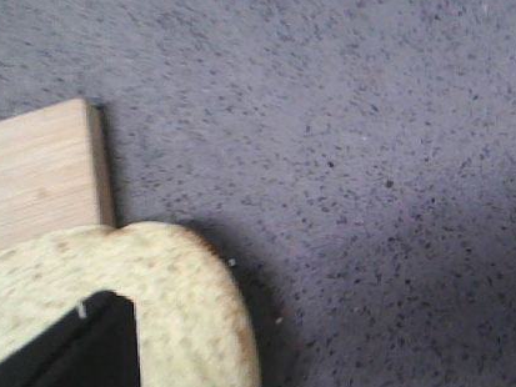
**Question:** In this picture, how far from the camera is the cutting board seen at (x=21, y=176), in mm? Return JSON.
**Answer:** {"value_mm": 269}

**Question:** is the cutting board more right than the gripper fingers
Return JSON.
**Answer:** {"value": false}

